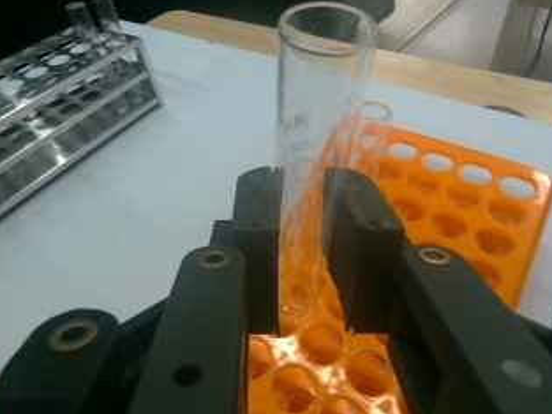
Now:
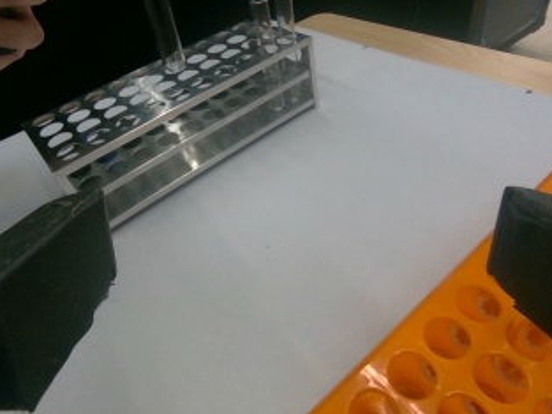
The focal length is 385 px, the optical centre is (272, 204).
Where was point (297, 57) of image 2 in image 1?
[131, 57]
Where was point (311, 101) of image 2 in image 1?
[155, 100]
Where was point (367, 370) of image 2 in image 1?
hidden
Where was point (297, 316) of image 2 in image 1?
[141, 303]
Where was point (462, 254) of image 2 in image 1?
hidden
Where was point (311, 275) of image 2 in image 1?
[155, 264]
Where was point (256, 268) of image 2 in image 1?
[103, 267]
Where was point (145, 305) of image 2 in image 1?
out of view
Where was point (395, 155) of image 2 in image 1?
[233, 142]
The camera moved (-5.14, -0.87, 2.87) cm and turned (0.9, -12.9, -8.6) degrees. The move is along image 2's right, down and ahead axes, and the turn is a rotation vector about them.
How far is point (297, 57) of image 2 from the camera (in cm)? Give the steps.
Match in image 1: (131, 57)
Lens distortion: small
Corrected for the turn = (131, 57) rotated by (-0.9, 12.9, 8.6) degrees = (245, 59)
Parallax in x = 245 − 297 = -52 px
Pixels from centre = 245 − 272 = -27 px
Depth = (focal length × move right − pixels from centre × move ahead) / parallax = (385 × (-5.14) − (-27) × 2.87) / (-52) = (-1978.9 − (-77.49)) / (-52) = -1901.41 / (-52) = 36.6 cm
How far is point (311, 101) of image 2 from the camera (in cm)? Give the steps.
Match in image 1: (155, 100)
Lens distortion: small
Corrected for the turn = (155, 100) rotated by (-0.9, 12.9, 8.6) degrees = (261, 101)
Parallax in x = 261 − 311 = -50 px
Pixels from centre = 261 − 272 = -11 px
Depth = (focal length × move right − pixels from centre × move ahead) / parallax = (385 × (-5.14) − (-11) × 2.87) / (-50) = (-1978.9 − (-31.57)) / (-50) = -1947.33 / (-50) = 38.9 cm
